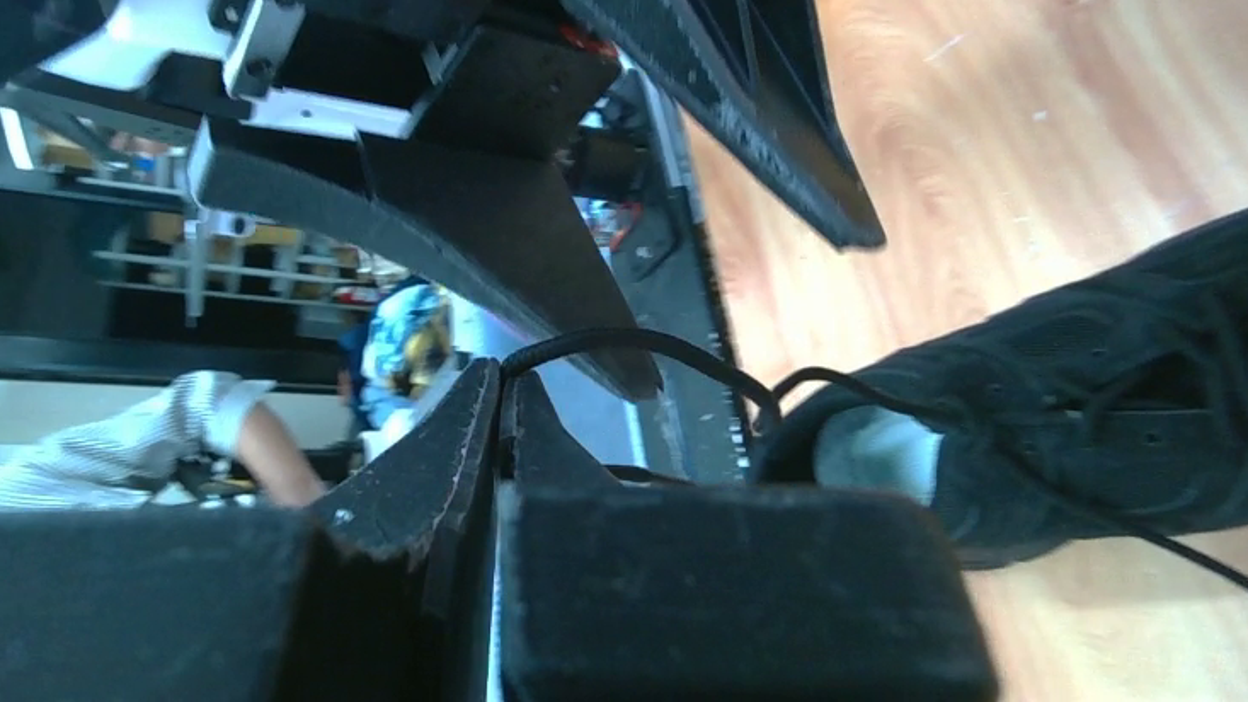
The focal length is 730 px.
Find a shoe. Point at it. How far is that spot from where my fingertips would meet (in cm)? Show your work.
Where the fingertips would meet: at (504, 377), depth ≈ 14.9 cm
Shoe: at (1064, 421), depth ≈ 22.0 cm
Forward = object depth − fingertip depth = 22.0 − 14.9 = 7.1 cm
Right of the fingertips ≈ 16.7 cm
Down from the fingertips ≈ 2.2 cm
Distance = √(forward² + right² + down²) = √(7.1² + 16.7² + 2.2²) = 18.3 cm
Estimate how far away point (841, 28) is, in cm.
45.2
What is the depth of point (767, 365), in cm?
48.5
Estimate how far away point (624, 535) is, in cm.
3.3
